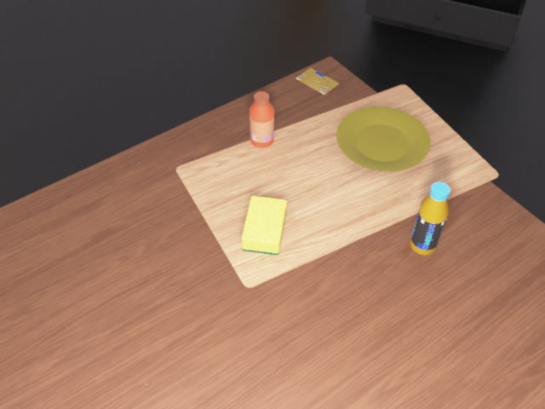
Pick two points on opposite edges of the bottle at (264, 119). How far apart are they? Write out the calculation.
Real size ≈ 4.7 cm
Edges: (249, 119), (273, 119)
Size in the image = 273 - 249 = 24 px
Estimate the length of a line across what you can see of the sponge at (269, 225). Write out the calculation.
Real size ≈ 6.8 cm
Edges: (245, 222), (283, 228)
Size in the image = √((283 - 245)² + (228 - 222)²) = 38 px
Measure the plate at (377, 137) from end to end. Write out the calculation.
Real size ≈ 18.9 cm
Edges: (336, 131), (429, 146)
Size in the image = √((429 - 336)² + (146 - 131)²) = 94 px
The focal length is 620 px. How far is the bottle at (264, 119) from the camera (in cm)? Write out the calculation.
Distance from the camera = focal length × real size / size in the image = 620 × 4.7 / 24 = 121.4 cm
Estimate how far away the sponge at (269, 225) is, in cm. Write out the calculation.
Distance from the camera = focal length × real size / size in the image = 620 × 6.8 / 38 = 110.9 cm
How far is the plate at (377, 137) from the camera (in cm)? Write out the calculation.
Distance from the camera = focal length × real size / size in the image = 620 × 18.9 / 94 = 124.7 cm
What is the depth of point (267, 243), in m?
1.078
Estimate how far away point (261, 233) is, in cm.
108.8
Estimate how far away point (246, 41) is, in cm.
290.1
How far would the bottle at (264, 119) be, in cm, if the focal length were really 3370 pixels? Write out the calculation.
Distance from the camera = focal length × real size / size in the image = 3370 × 4.7 / 24 = 660.0 cm
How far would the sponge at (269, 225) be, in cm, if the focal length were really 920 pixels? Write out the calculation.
Distance from the camera = focal length × real size / size in the image = 920 × 6.8 / 38 = 164.6 cm
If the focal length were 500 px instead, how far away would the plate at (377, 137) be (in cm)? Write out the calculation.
Distance from the camera = focal length × real size / size in the image = 500 × 18.9 / 94 = 100.5 cm
